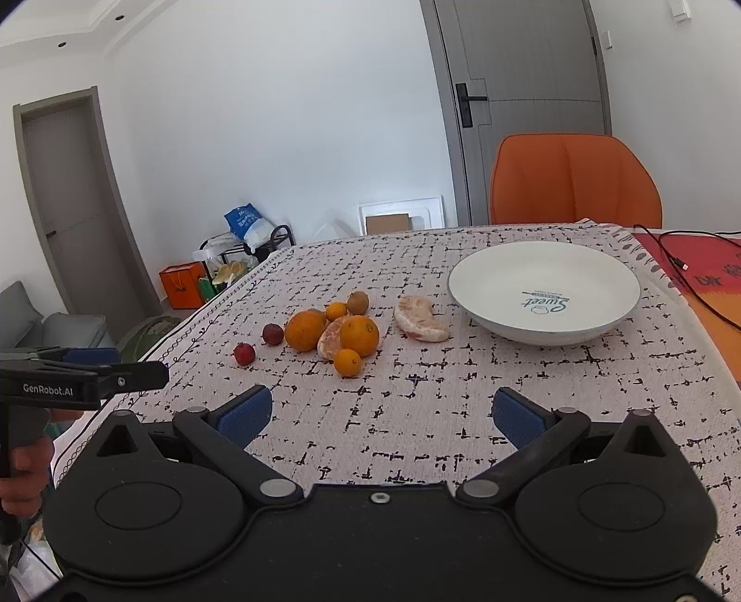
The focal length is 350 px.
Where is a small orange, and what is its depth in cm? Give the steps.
Location: (359, 333)
Edges: (341, 326), (378, 342)
Apparent size = √((378 − 341)² + (342 − 326)²) = 40 px
Physical size ≈ 3.8 cm
Depth = focal length × physical size / apparent size = 350 × 3.8 / 40 = 33.2 cm
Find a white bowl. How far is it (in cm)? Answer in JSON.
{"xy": [544, 293], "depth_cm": 35.6}
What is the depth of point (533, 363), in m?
0.274
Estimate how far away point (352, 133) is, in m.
1.699
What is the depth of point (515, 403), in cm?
10.9
